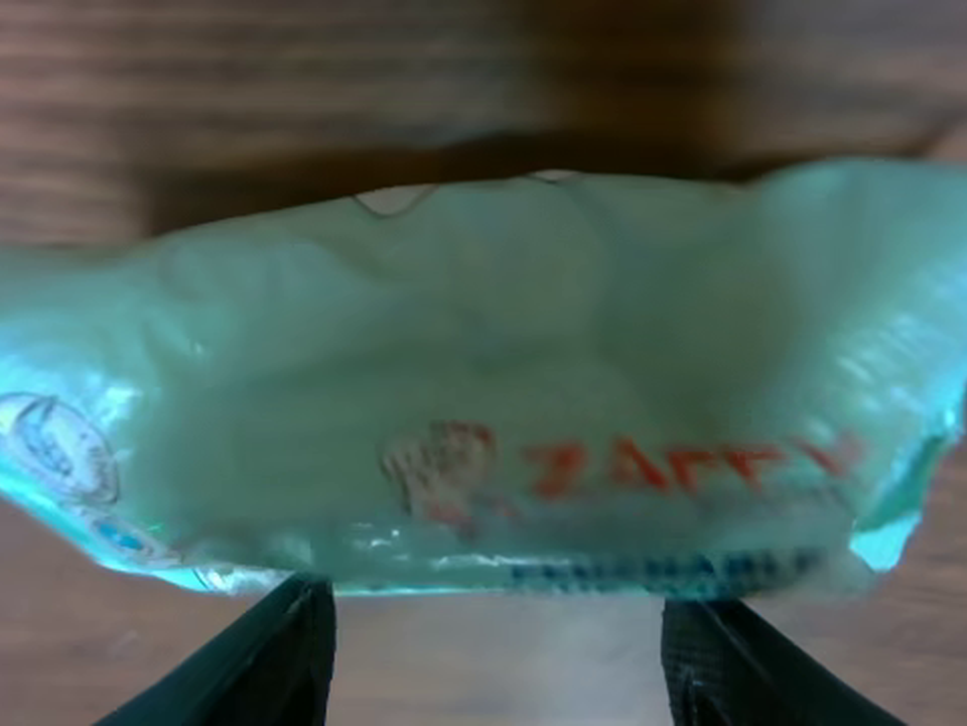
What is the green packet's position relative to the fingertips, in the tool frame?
About 0.7 cm right, 3.7 cm up and 0.3 cm back.
